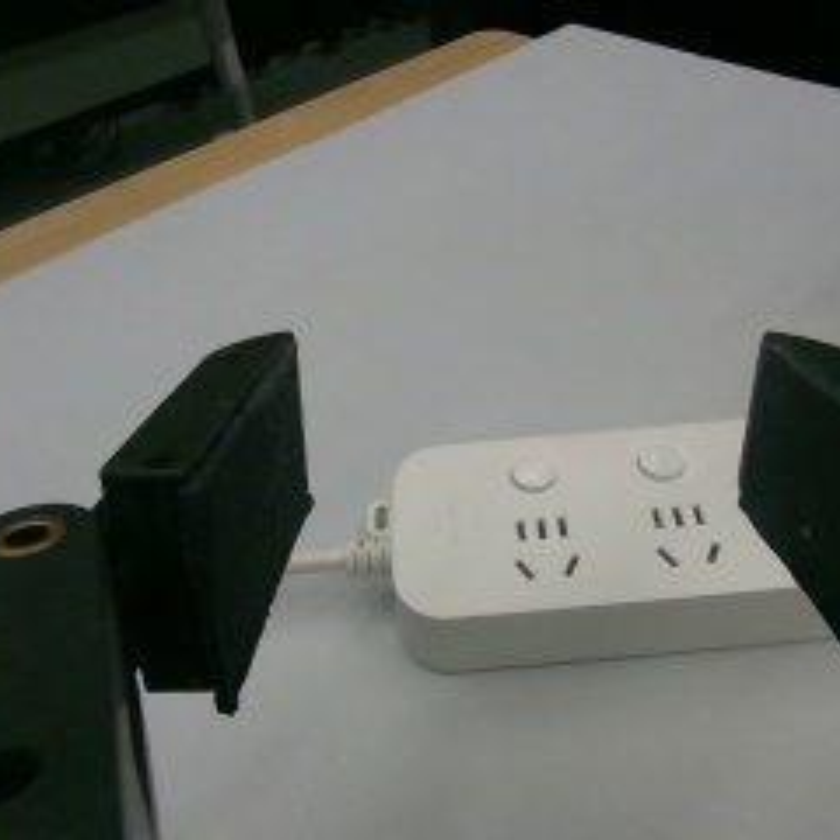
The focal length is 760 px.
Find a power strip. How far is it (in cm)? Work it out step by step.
Position in the image: (582, 551)
Edge pixels: (596, 436), (615, 656)
Span in the image = sqrt((615 - 596)**2 + (656 - 436)**2) = 221 px
True span ~ 7.2 cm
Depth = focal length * true span / span in the image = 760 * 7.2 / 221 = 24.8 cm
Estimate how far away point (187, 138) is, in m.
2.137
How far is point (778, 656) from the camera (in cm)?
23.3
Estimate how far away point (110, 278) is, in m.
0.406
